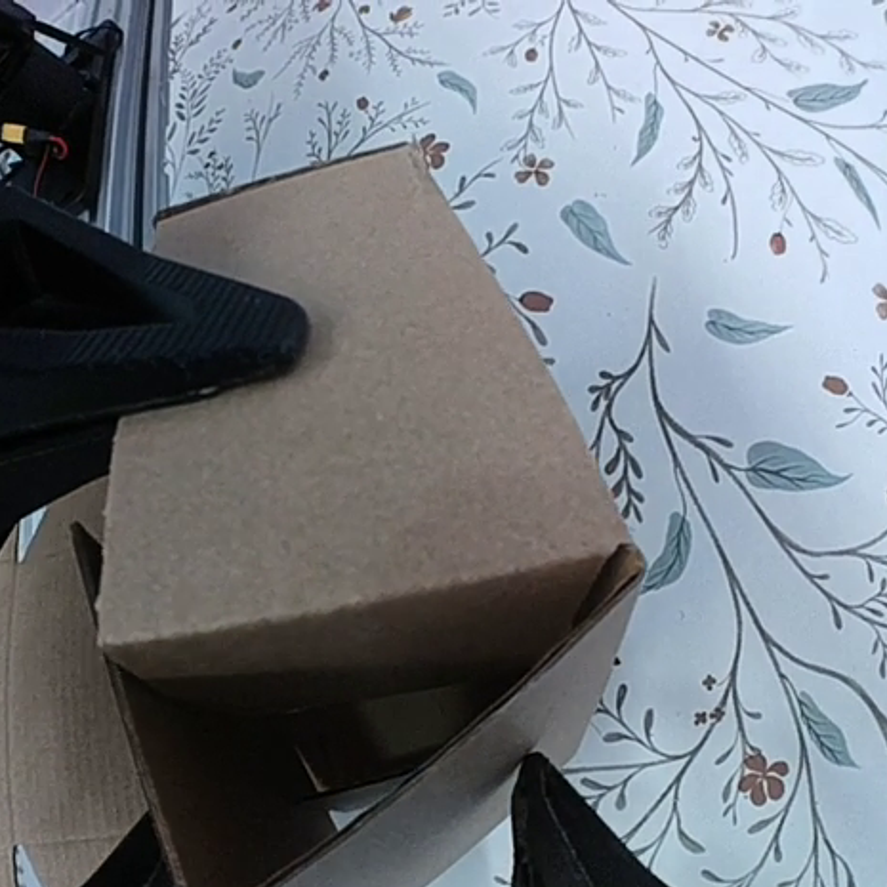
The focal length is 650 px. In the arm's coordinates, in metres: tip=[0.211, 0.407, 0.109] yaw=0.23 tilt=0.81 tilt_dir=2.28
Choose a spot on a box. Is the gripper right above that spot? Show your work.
Box: pixel (374, 523)
Going straight down, the gripper lands at: (514, 708)
Offset right in the picture: about 0.017 m, ignoring height (the point only appears left of the landing spot because of the viewpoint)
Offset up in the picture: about 0.037 m
Picture right, in the arm's axes = (cos(yaw), sin(yaw)) = (cos(0.23), sin(0.23)) = (0.974, 0.228)
Picture up, in the arm's axes = (-sin(yaw), cos(yaw)) = (-0.228, 0.974)
Move = offset right * picture right + offset up * picture up = 0.017 * (0.974, 0.228) + 0.037 * (-0.228, 0.974) = (0.008, 0.040) m
Goal = tip + move = (0.211, 0.407) + (0.008, 0.040) = (0.219, 0.447) m
Distance to move = sqrt(0.008^2 + 0.040^2) = 0.041 m
Lined up (within 0.02 m)? 0.041 >= 0.02, so no
